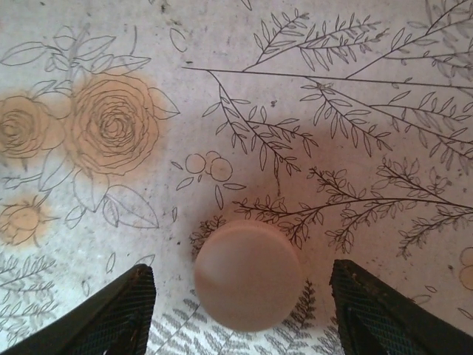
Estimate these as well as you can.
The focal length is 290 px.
tool tip to the pale white cap at (247, 275), distance please
(Unit: mm) Just the number. 3
